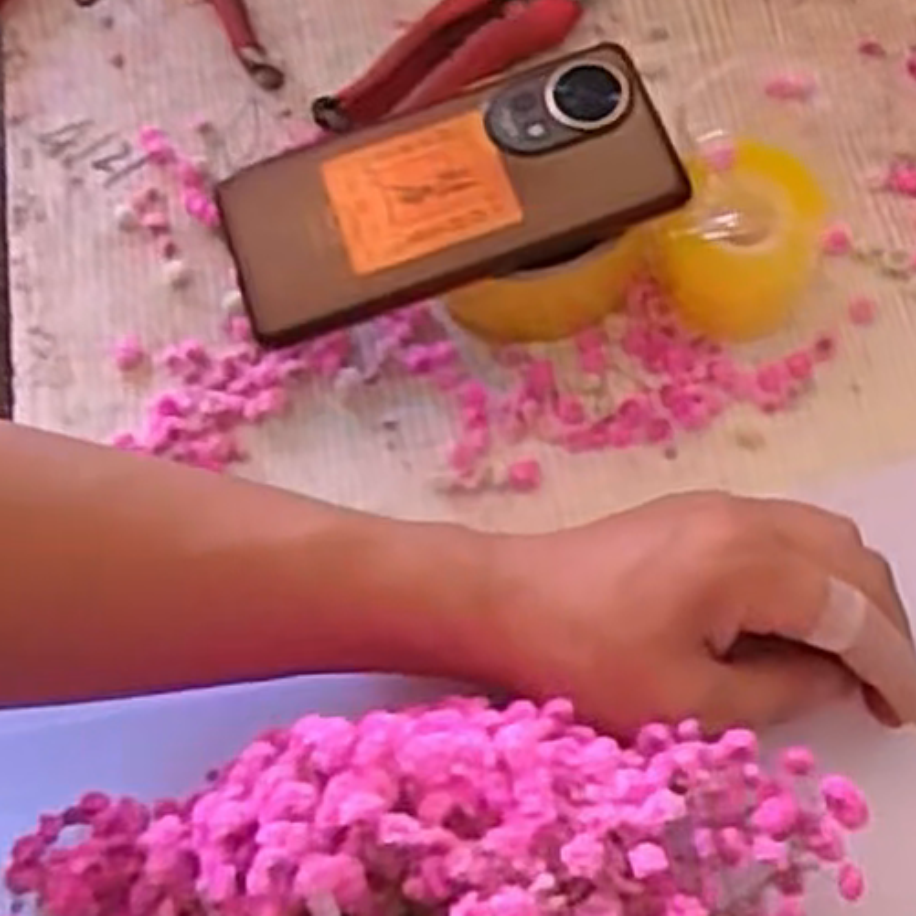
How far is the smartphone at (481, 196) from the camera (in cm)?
49.6
